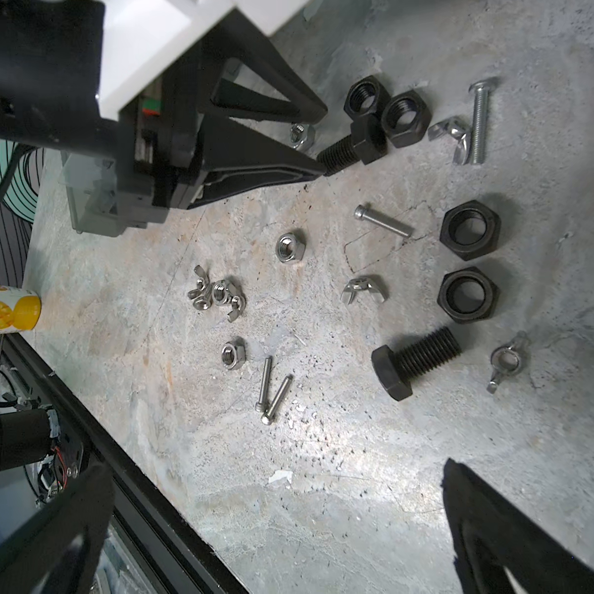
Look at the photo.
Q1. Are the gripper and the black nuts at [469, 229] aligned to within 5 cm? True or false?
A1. False.

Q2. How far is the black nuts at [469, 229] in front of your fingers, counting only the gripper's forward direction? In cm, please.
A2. 10.4

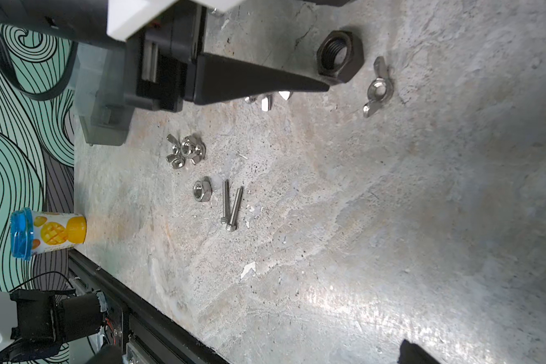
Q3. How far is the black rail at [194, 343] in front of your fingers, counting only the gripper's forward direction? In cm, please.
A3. 13.6

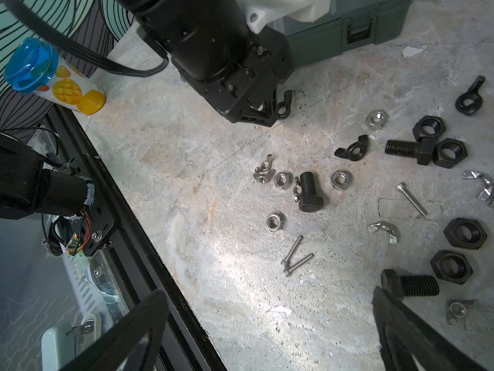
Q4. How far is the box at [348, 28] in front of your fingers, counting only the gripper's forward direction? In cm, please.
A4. 23.3

